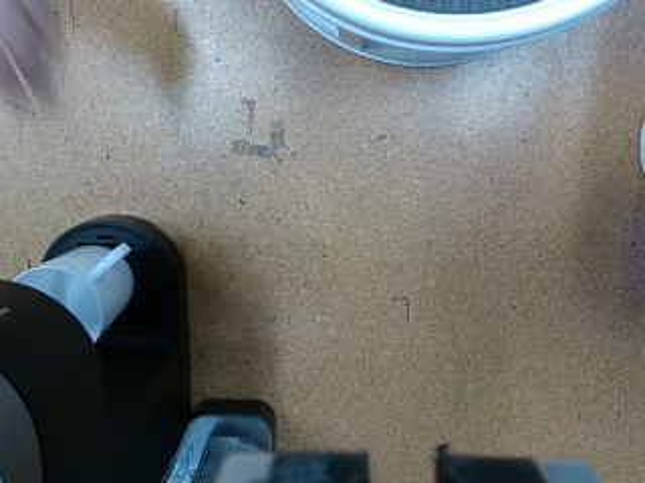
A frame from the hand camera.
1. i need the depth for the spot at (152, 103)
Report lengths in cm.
In camera coordinates, the spot at (152, 103) has a depth of 52.2 centimeters.
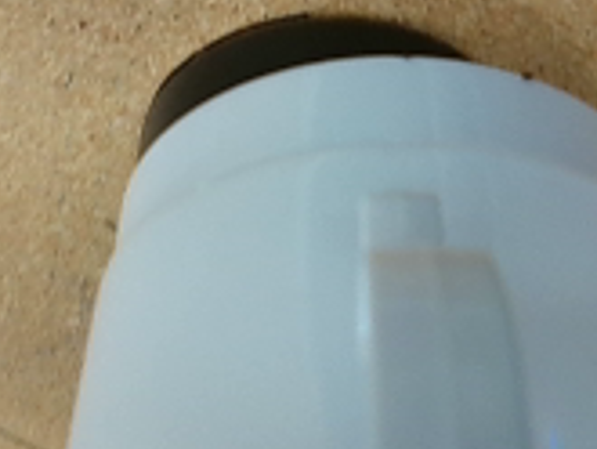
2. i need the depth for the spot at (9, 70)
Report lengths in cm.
In camera coordinates, the spot at (9, 70) has a depth of 32.5 centimeters.
